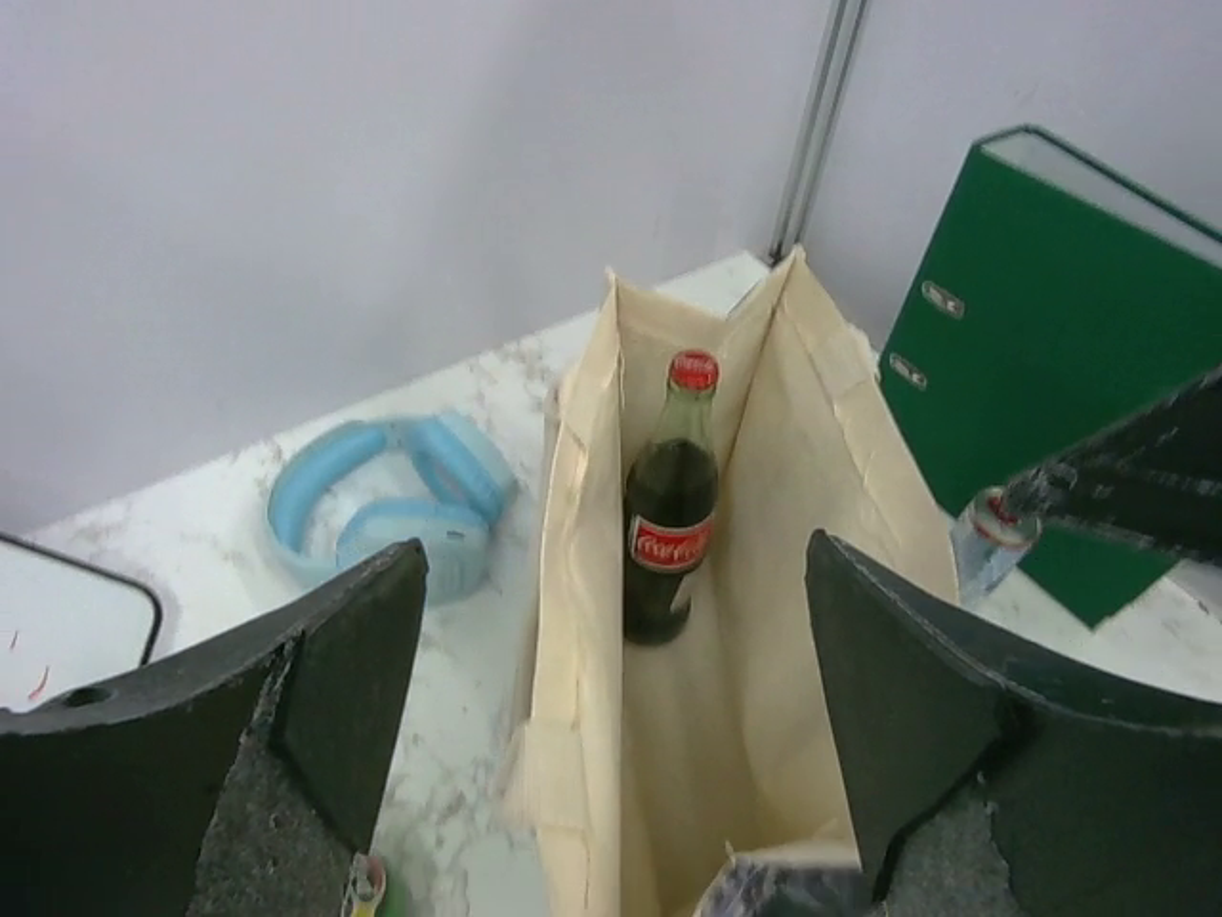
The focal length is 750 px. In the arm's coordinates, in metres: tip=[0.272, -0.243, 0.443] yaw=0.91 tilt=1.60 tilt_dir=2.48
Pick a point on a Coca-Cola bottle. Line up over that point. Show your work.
Coca-Cola bottle: pixel (673, 476)
Spot straight below the gripper: (588, 821)
Offset right in the picture ≈ 0.049 m
Offset up in the picture ≈ 0.211 m
Picture right, in the arm's axes = (cos(yaw), sin(yaw)) = (cos(0.91), sin(0.91)) = (0.614, 0.790)
Picture up, in the arm's axes = (-sin(yaw), cos(yaw)) = (-0.790, 0.614)
Move = offset right × picture right + offset up × picture up = 0.049 × (0.614, 0.790) + 0.211 × (-0.790, 0.614) = (-0.137, 0.168) m
Goal = tip + move = (0.272, -0.243) + (-0.137, 0.168) = (0.135, -0.075) m
Distance to move = √((-0.137)² + 0.168²) = 0.217 m
Already lined up (within 0.02 m)? 0.217 ≥ 0.02, so no
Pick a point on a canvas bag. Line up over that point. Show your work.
Canvas bag: pixel (663, 763)
Spot straight below the gripper: (588, 821)
Offset right in the picture ≈ 0.060 m
Offset up in the picture ≈ 0.110 m
Picture right, in the arm's axes = (cos(yaw), sin(yaw)) = (cos(0.91), sin(0.91)) = (0.614, 0.790)
Picture up, in the arm's axes = (-sin(yaw), cos(yaw)) = (-0.790, 0.614)
Move = offset right × picture right + offset up × picture up = 0.060 × (0.614, 0.790) + 0.110 × (-0.790, 0.614) = (-0.050, 0.115) m
Goal = tip + move = (0.272, -0.243) + (-0.050, 0.115) = (0.222, -0.128) m
Distance to move = √((-0.050)² + 0.115²) = 0.125 m
Already lined up (within 0.02 m)? 0.125 ≥ 0.02, so no
